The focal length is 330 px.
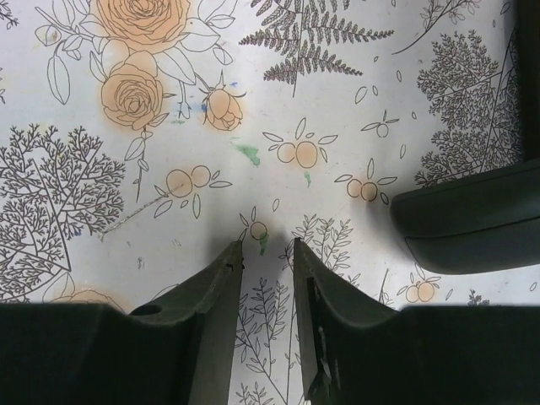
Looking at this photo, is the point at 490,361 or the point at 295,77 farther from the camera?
the point at 295,77

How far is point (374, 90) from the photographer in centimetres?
16.4

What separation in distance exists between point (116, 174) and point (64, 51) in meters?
0.06

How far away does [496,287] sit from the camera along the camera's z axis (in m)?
0.18

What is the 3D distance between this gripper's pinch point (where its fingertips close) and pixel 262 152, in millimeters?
45

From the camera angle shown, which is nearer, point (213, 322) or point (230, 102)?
point (213, 322)

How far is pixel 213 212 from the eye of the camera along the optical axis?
15.1cm

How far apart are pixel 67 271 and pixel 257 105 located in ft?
0.36

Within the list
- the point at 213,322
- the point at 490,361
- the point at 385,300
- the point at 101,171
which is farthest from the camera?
the point at 385,300

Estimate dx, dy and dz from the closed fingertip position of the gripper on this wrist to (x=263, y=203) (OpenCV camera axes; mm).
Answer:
(-2, -20, 6)

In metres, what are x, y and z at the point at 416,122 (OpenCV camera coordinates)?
(0.075, -0.043, 0.169)

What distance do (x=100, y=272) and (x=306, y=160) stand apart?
105 mm

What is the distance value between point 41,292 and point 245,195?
0.10m

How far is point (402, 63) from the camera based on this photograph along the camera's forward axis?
167 mm

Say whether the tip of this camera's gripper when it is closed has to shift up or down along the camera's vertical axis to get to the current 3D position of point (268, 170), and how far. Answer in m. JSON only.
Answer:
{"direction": "up", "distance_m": 0.036}

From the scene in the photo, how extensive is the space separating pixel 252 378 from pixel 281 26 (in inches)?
6.56

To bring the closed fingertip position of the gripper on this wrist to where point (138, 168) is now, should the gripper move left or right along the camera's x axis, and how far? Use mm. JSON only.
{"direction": "left", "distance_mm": 56}

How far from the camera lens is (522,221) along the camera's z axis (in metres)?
0.12

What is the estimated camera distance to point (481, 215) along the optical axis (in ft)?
0.41

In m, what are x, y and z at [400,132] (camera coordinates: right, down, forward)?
(0.066, -0.038, 0.167)

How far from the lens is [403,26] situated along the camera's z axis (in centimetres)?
16.7

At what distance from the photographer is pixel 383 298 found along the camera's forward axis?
16.6 cm

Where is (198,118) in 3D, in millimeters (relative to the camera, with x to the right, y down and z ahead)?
(-32, -40, 150)

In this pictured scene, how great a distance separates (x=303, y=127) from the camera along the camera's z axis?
158 mm

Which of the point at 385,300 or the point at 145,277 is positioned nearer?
the point at 145,277

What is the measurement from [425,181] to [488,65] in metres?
0.07

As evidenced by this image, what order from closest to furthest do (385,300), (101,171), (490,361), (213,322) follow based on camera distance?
1. (490,361)
2. (213,322)
3. (101,171)
4. (385,300)
